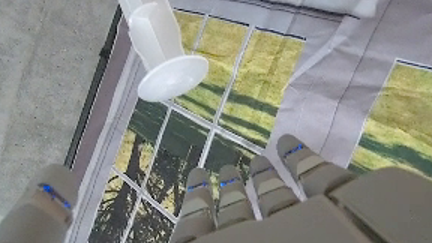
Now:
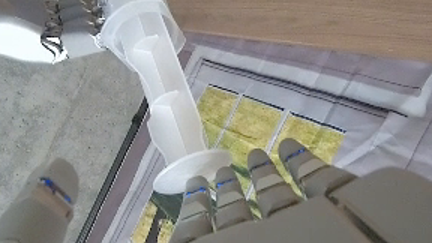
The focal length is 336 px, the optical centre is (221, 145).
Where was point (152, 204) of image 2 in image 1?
[130, 132]
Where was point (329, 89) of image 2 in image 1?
[290, 0]
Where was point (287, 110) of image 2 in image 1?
[252, 25]
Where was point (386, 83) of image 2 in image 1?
out of view
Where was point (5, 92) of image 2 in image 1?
out of view
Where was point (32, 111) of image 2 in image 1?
out of view
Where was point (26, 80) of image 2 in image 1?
out of view
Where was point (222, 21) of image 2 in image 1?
out of view
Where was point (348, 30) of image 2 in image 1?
out of view
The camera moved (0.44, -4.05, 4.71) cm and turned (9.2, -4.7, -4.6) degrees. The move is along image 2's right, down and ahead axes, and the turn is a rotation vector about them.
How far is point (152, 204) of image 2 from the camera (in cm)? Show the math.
In image 1: (130, 132)
Lens distortion: small, but non-square pixels can throw off triangulation
Depth ≈ 81.0 cm
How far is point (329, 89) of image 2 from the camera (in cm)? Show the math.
In image 1: (290, 0)
Lens distortion: small, but non-square pixels can throw off triangulation
Depth ≈ 58.6 cm
